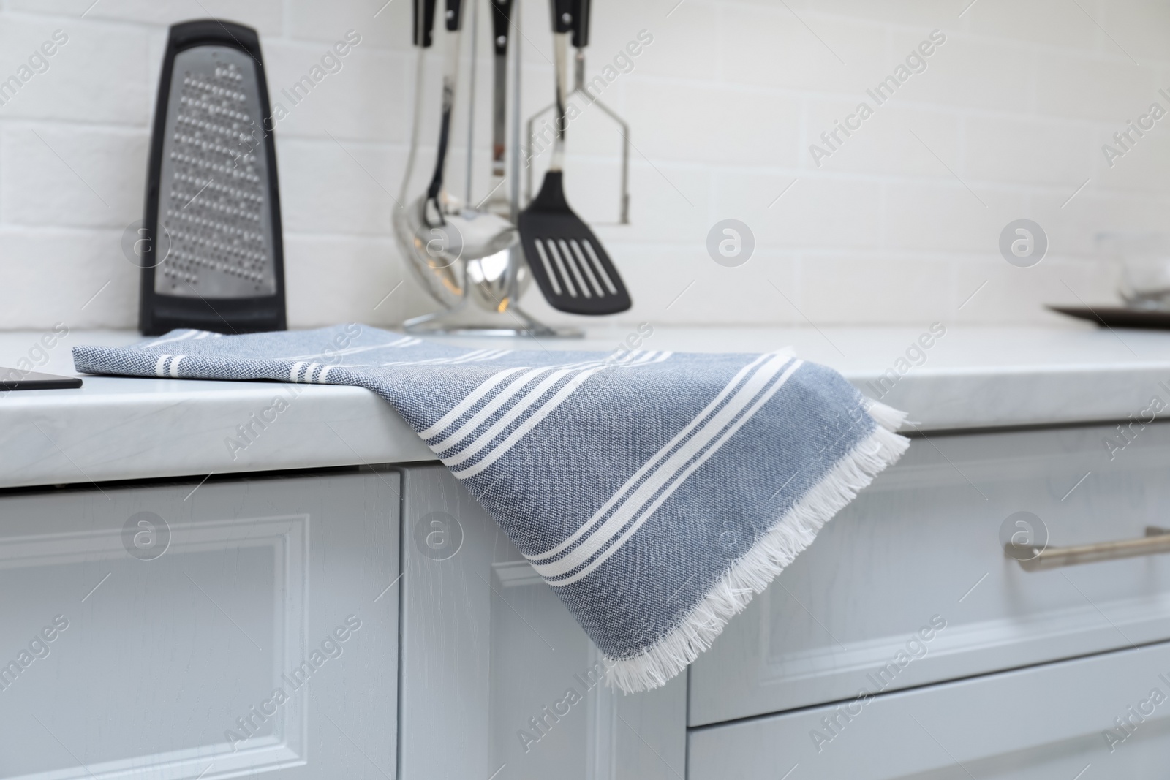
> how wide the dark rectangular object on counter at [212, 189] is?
Approximately 10.2 cm.
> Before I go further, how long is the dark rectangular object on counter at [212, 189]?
Approximately 24.2 cm.
